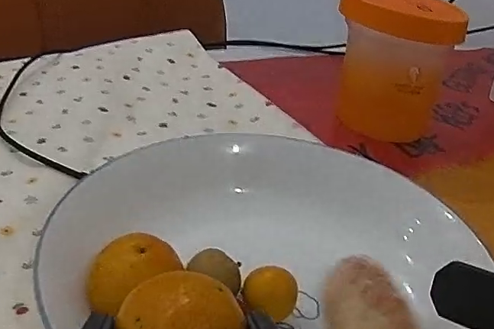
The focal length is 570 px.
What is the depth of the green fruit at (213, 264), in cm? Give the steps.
Real size: about 2.2 cm
Endpoints: (195, 255), (240, 279)
Size in pixels = sqrt((240 - 195)^2 + (279 - 255)^2) = 51 px
Distance = focal length * real size / size in pixels = 570 * 2.2 / 51 = 24.6 cm
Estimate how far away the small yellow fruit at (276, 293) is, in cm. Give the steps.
Real size: about 2.4 cm
Endpoints: (245, 278), (295, 303)
Size in pixels = sqrt((295 - 245)^2 + (303 - 278)^2) = 56 px
Distance = focal length * real size / size in pixels = 570 * 2.4 / 56 = 24.4 cm
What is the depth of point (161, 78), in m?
0.47
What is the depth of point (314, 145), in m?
0.31
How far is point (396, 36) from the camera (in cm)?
36.4
